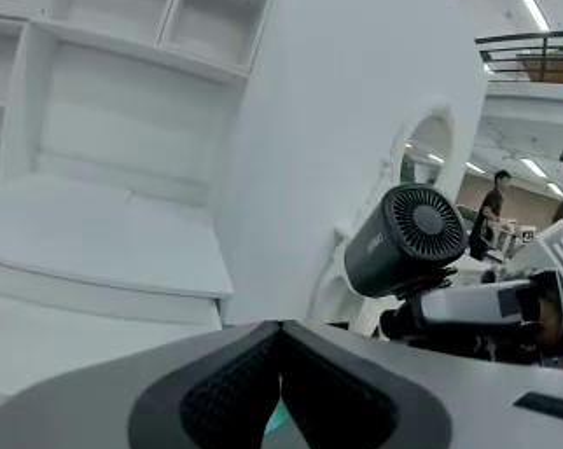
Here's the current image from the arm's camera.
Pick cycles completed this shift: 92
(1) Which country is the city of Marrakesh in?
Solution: Marrakesh is in Morocco.
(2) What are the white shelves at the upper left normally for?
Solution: Storing or displaying items
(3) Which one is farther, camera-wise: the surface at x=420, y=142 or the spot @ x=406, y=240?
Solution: The surface at x=420, y=142
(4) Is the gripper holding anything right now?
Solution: No object is clearly visible in the gripper's grasp.
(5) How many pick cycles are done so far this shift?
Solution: 92 pick cycles
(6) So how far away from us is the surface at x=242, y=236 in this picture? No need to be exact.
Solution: Approximately 1207mm
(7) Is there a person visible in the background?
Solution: Yes, someone in dark clothing is in the background on the right.
